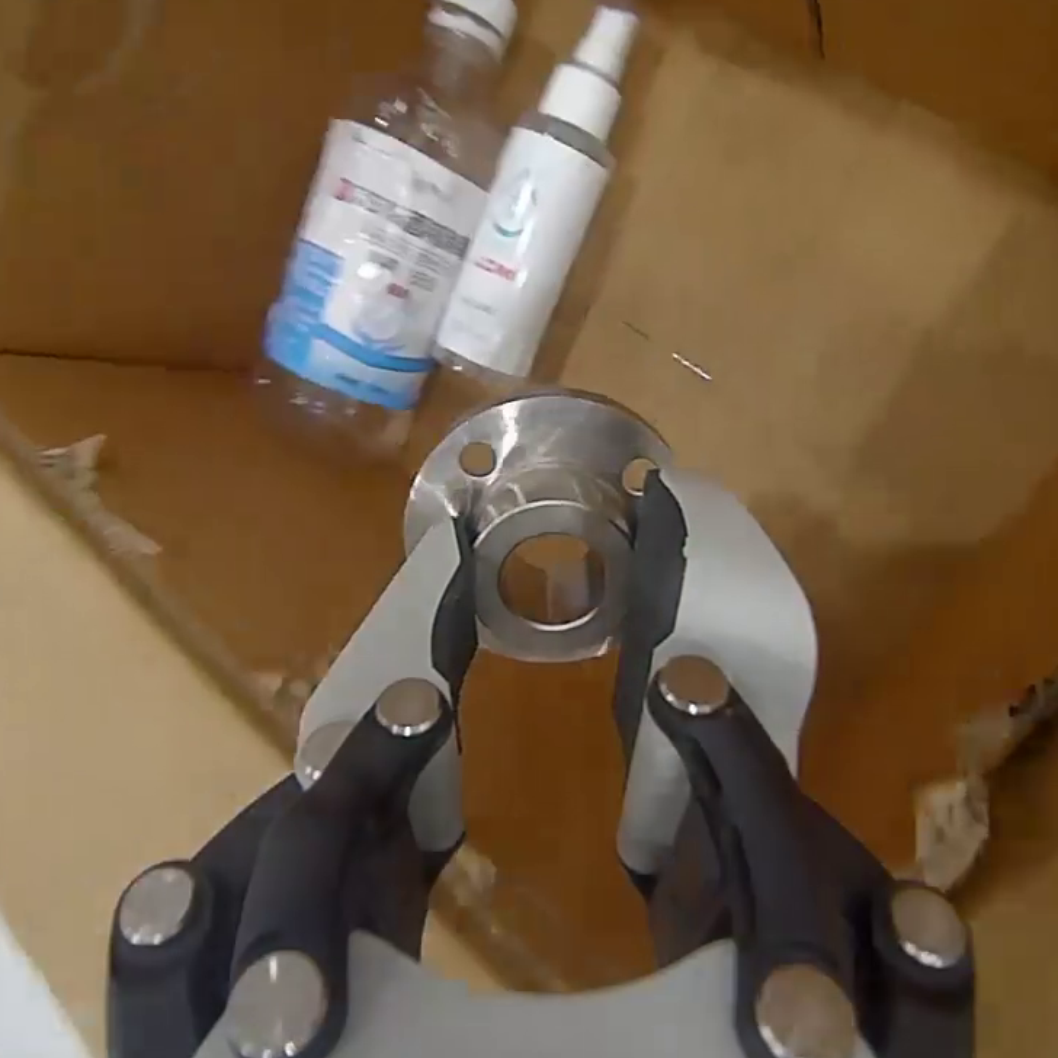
Q: Not the length, the width: how wide is the white spray bottle seen at column 555, row 159 in cm?
A: 3.7
Q: I need the length of the white spray bottle seen at column 555, row 159. (in cm)
A: 13.7
Q: How far into the scene is the cardboard box seen at column 6, row 89, counting from the camera in cm?
A: 18.5
